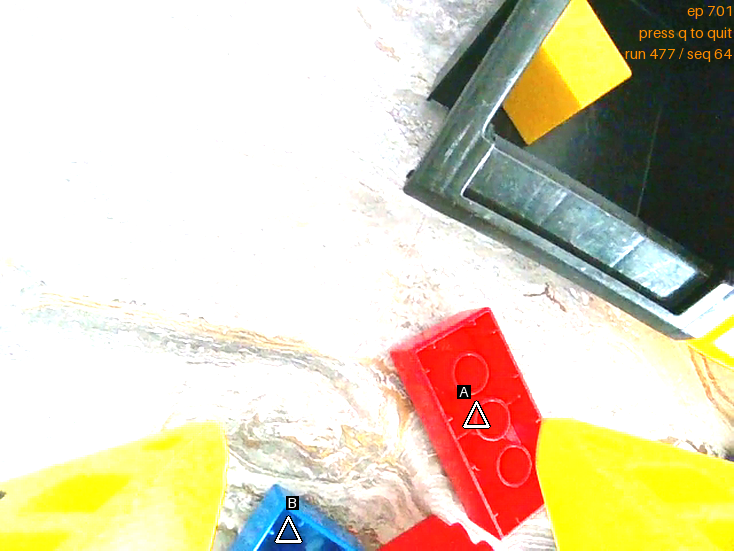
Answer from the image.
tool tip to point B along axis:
1.2cm
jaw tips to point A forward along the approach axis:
3.9cm
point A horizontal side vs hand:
right
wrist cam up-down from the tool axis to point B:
4.5cm down
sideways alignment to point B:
2.5cm left
